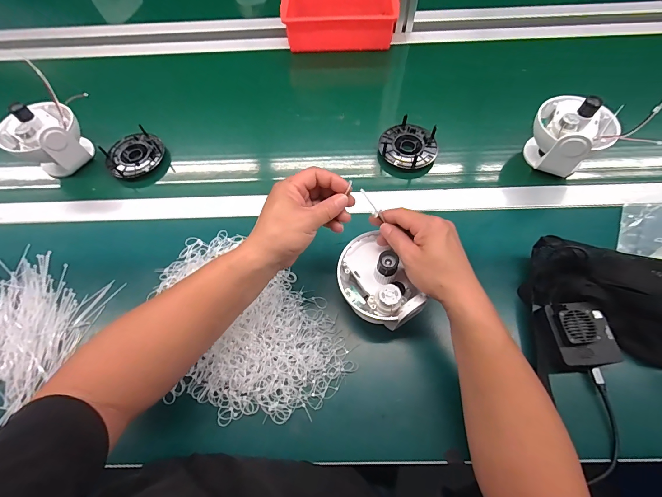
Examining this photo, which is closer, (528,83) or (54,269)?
(54,269)

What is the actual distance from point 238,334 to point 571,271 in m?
0.443

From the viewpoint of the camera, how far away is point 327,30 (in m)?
0.694

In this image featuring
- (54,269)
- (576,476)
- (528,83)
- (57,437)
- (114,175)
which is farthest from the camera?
(528,83)

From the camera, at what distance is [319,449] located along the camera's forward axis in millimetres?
391

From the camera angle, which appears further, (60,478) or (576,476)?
(576,476)

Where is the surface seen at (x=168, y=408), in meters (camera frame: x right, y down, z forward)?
(-0.206, 0.202, 0.413)

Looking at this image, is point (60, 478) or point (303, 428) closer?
point (60, 478)

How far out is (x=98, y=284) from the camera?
0.491m

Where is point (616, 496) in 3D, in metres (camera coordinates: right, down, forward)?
(0.767, 0.666, 0.875)

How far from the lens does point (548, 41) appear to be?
720 mm

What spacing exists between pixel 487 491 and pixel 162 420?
1.242 ft

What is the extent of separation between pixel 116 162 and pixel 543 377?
74.7cm

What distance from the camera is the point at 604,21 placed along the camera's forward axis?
746mm

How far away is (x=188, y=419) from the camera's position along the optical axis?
410 millimetres

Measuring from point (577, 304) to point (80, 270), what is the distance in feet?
2.348

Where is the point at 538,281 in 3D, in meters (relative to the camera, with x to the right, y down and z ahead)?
(0.281, 0.044, 0.440)

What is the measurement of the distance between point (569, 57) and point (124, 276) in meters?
0.993

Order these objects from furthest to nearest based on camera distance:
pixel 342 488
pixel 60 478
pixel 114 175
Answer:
1. pixel 114 175
2. pixel 342 488
3. pixel 60 478

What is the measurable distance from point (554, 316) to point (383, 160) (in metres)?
0.361

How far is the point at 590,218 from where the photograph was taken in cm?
50.4

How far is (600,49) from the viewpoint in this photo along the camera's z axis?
0.736 m

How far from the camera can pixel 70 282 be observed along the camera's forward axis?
1.638 ft
